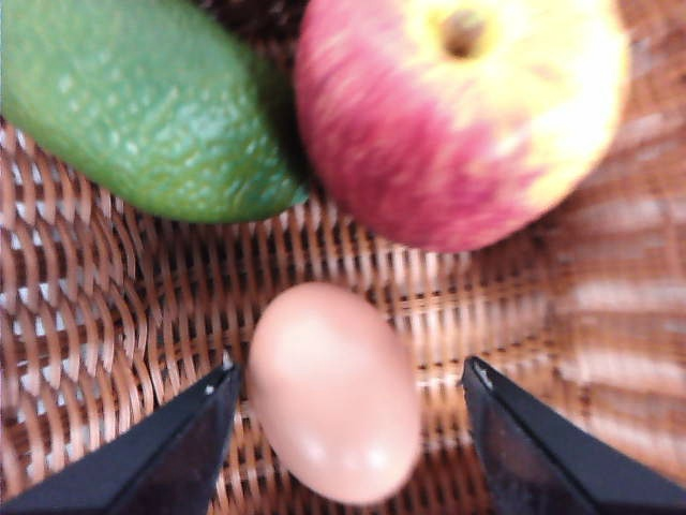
The distance from the camera to the spot at pixel column 74, row 271 is fourteen centimetres.
From the viewpoint of this photo, the spot at pixel column 470, row 159 is nine centimetres away.
The depth of the spot at pixel column 185, row 486 is nine centimetres.
The camera sees the spot at pixel column 322, row 446 at a depth of twelve centimetres.
From where the picture was taken, the spot at pixel column 576, row 326 is about fifteen centimetres away.
The camera is separated from the spot at pixel column 13, row 473 by eleven centimetres.
The distance from the camera to the spot at pixel column 158, row 489 is eight centimetres.
Between the spot at pixel column 322, row 446 and the spot at pixel column 470, row 159, the distance is eight centimetres.
